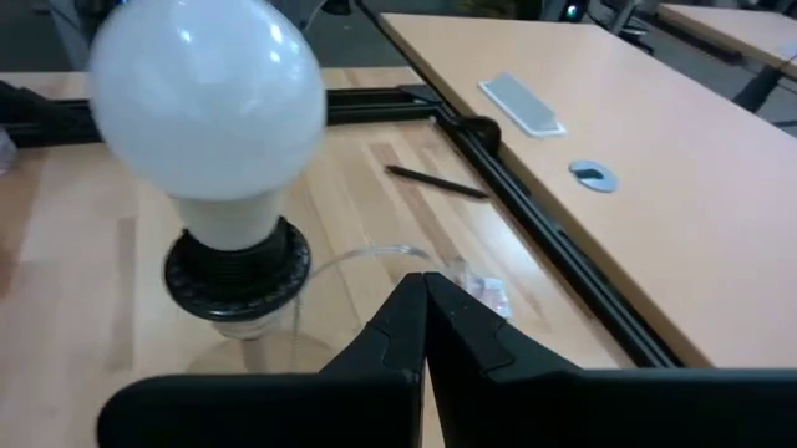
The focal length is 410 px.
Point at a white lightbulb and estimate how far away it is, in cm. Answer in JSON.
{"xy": [208, 95], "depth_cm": 8.9}
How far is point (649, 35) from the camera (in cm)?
332.0
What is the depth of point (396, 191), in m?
0.511
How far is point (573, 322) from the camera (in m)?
0.411
